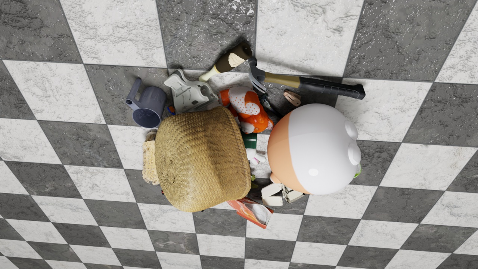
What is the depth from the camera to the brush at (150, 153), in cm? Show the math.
Edges: (151, 129), (154, 185)
Real size across the view ~ 20.4 cm
Apparent size = sqrt((154 - 151)**2 + (185 - 129)**2) = 56 px
Focal length ~ 340 px
Depth = focal length * real size / apparent size = 340 * 20.4 / 56 = 123.9 cm
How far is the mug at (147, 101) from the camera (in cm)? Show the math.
Edges: (157, 86), (138, 124)
Real size across the view ~ 12.7 cm
Apparent size = sqrt((157 - 138)**2 + (124 - 86)**2) = 42 px
Depth = focal length * real size / apparent size = 340 * 12.7 / 42 = 102.8 cm
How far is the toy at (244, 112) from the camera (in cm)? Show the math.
Edges: (231, 87), (258, 133)
Real size across the view ~ 15.9 cm
Apparent size = sqrt((258 - 231)**2 + (133 - 87)**2) = 53 px
Depth = focal length * real size / apparent size = 340 * 15.9 / 53 = 102.0 cm
